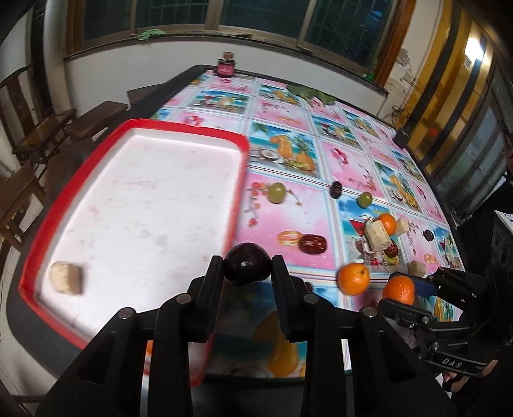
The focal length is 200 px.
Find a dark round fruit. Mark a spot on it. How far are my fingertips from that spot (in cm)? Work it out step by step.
Where the fingertips would meet: pixel (246, 261), depth ≈ 13.1 cm
Dark round fruit: pixel (246, 262), depth ≈ 11.2 cm
Forward = object depth − fingertip depth = 11.2 − 13.1 = -1.9 cm
Right of the fingertips ≈ 0.0 cm
Down from the fingertips ≈ -0.4 cm
Distance = √(forward² + right² + down²) = √((-1.9)² + 0.0² + (-0.4)²) = 1.9 cm
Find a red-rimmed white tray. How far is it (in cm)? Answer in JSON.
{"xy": [143, 216], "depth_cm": 19.5}
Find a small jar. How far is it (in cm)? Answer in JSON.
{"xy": [225, 70], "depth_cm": 51.7}
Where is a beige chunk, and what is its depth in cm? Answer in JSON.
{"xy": [378, 238], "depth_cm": 21.4}
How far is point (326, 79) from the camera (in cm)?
110.9
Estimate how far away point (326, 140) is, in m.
0.384
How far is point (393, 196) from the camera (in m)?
0.324
